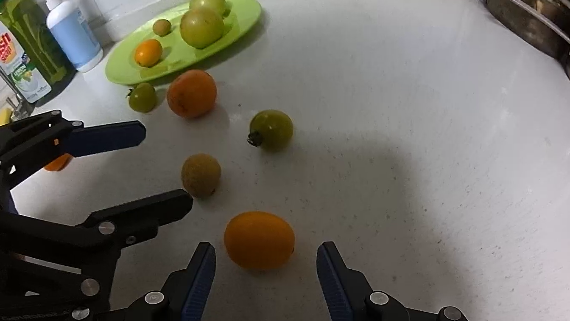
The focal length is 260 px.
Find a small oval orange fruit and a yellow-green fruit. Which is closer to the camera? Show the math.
Small oval orange fruit: at (258, 238), depth ≈ 12.2 cm
Yellow-green fruit: at (202, 171), depth ≈ 15.7 cm
Comparison: 12.2 < 15.7
Closer: small oval orange fruit
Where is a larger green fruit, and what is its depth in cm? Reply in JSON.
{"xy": [202, 26], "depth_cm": 23.8}
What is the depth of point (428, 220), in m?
0.136
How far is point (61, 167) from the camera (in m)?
0.225
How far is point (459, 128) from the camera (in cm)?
16.4
